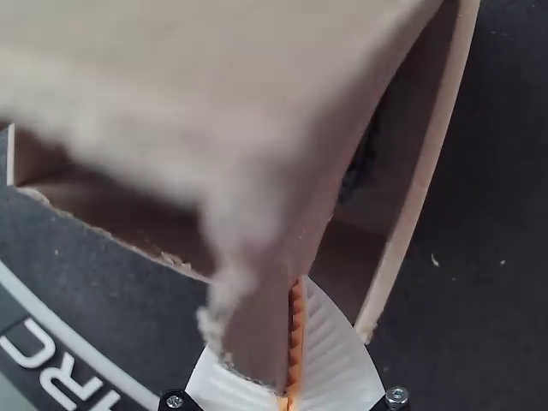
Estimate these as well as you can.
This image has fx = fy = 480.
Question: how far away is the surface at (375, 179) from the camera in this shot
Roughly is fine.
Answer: about 0.22 m

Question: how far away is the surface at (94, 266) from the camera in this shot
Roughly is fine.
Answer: about 0.30 m

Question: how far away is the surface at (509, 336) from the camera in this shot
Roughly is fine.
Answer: about 0.22 m

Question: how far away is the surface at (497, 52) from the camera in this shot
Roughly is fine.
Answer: about 0.18 m

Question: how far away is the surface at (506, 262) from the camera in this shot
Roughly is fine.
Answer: about 0.21 m

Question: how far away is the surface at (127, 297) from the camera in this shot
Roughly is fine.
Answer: about 0.30 m

